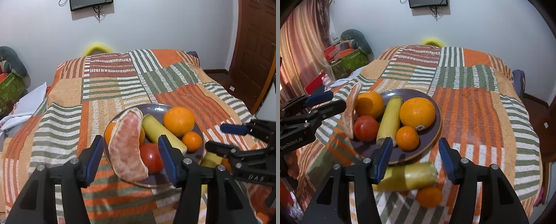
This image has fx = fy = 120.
depth at the leaning pink pomelo wedge near (129,147) (inches): 6
d(the leaning pink pomelo wedge near (129,147), the surface at (195,102)) (inches): 10
range offset the surface at (48,56) behind the surface at (195,102) (inches): 23
the surface at (37,114)-the surface at (52,48) closer to camera: surface at (37,114)
viewer distance to the surface at (208,71) (inches): 63
